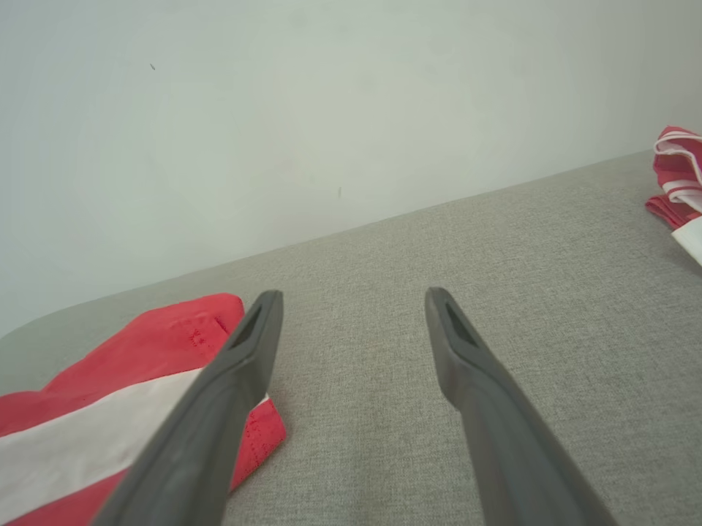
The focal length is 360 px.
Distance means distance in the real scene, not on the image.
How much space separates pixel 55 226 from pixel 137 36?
0.377 m

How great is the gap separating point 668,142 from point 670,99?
0.349 m

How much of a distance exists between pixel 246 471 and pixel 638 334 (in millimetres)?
207

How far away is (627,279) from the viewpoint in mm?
201

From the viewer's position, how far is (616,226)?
0.810 ft

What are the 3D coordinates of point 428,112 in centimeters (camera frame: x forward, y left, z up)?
(50.4, -10.8, 20.8)

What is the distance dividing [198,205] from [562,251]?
0.548m

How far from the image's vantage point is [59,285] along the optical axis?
2.386 ft

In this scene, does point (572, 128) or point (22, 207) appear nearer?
point (572, 128)

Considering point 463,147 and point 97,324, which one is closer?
point 97,324

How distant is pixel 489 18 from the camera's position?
44.6cm

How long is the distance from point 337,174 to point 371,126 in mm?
86

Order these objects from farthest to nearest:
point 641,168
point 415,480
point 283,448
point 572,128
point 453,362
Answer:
point 572,128
point 641,168
point 283,448
point 415,480
point 453,362

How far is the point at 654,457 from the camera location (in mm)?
124

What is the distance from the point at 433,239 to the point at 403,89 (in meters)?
0.278

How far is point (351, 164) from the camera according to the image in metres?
0.550

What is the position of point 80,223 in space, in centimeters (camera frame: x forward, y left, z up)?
(65.4, 47.8, 6.9)

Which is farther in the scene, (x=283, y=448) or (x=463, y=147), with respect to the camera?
(x=463, y=147)

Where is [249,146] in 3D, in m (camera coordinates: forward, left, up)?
(0.555, 0.149, 0.173)

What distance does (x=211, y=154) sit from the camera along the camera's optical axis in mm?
567

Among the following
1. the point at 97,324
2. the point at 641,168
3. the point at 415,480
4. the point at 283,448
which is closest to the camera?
the point at 415,480

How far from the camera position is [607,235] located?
241mm

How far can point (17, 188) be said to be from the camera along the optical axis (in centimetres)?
63.6
